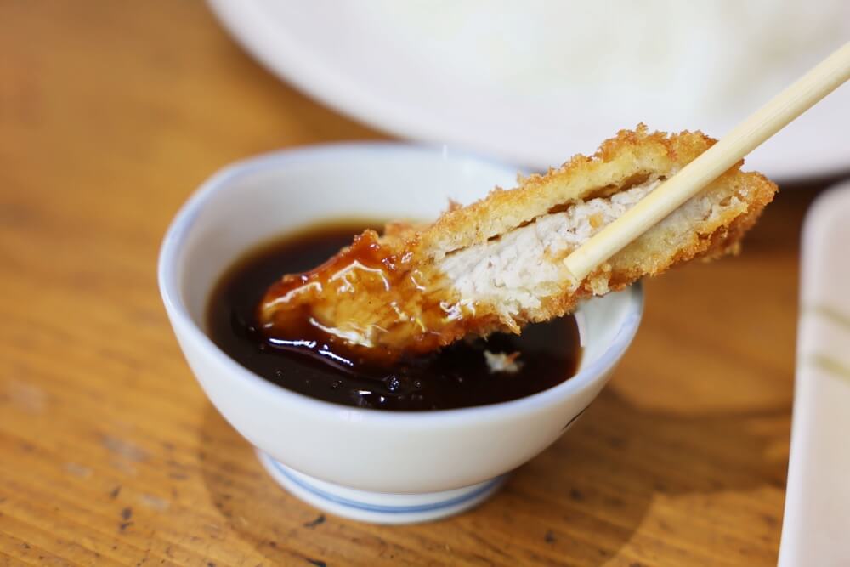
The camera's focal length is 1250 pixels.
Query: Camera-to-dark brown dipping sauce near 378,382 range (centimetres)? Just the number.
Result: 21.8
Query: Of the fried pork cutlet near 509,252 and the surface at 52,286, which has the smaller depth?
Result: fried pork cutlet near 509,252
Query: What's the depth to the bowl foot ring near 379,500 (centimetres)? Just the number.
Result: 21.7
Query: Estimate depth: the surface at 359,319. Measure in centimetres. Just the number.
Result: 22.0
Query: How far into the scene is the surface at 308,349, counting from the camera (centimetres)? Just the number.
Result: 22.4
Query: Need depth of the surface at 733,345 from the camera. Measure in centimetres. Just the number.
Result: 27.9
